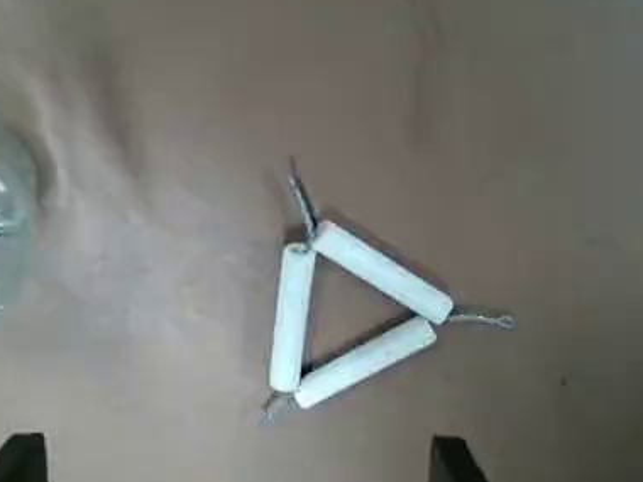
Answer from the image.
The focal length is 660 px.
Q1. What's the straight distance from the spot at pixel column 134, row 134 over to the spot at pixel column 166, row 399?
A: 24.7 centimeters
B: 15.9 centimeters
C: 38.4 centimeters
D: 10.3 centimeters
A1. D

Q2. How far into the scene is the spot at pixel column 173, row 21, counting from the camera?
A: 9.8 centimeters
B: 19.2 centimeters
A2. B

Q3. How far is it from the spot at pixel column 318, row 239 over to the spot at pixel column 83, row 437?
A: 8.5 centimeters
B: 12.3 centimeters
C: 17.7 centimeters
D: 5.9 centimeters
A3. B

Q4. Estimate depth: the spot at pixel column 166, row 399.
A: 17.1 centimeters
B: 24.6 centimeters
A4. B

Q5. How far from the camera would you say the spot at pixel column 83, row 437 is?
A: 222.7 centimeters
B: 107.3 centimeters
C: 51.7 centimeters
D: 24.9 centimeters
A5. D

